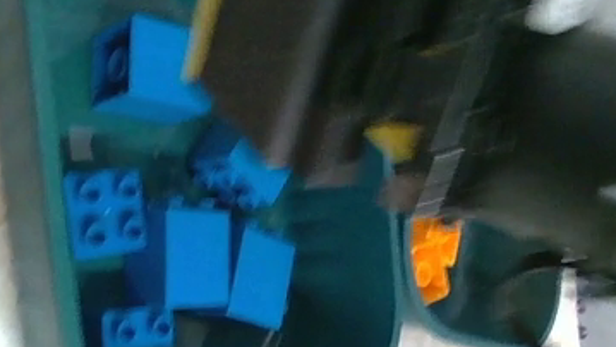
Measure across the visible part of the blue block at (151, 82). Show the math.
True size ≈ 4.2 cm
Edge pixels: (150, 120), (154, 17)
Apparent size = sqrt((154 - 150)^2 + (120 - 17)^2) = 103 px
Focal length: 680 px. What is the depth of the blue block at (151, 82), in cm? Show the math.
Distance from the camera = focal length * true size / apparent size = 680 * 4.2 / 103 = 27.7 cm
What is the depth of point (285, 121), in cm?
16.6
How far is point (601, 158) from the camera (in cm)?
15.1
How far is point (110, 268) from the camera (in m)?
0.279
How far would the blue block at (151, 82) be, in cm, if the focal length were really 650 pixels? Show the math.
Distance from the camera = focal length * true size / apparent size = 650 * 4.2 / 103 = 26.5 cm
